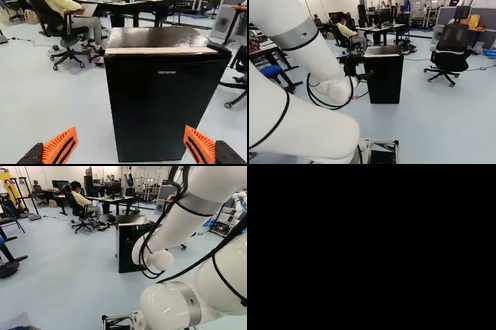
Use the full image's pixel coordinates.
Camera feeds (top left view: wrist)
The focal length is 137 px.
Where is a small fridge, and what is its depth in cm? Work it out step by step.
Location: (156, 100)
Endpoints: (109, 95), (214, 93)
Size in pixels = √((214 − 109)² + (95 − 93)²) = 105 px
Physical size ≈ 46.1 cm
Depth = focal length × physical size ÷ size in pixels = 137 × 46.1 ÷ 105 = 60.1 cm
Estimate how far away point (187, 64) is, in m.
0.51
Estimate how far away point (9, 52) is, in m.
2.86
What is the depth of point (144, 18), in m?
4.85
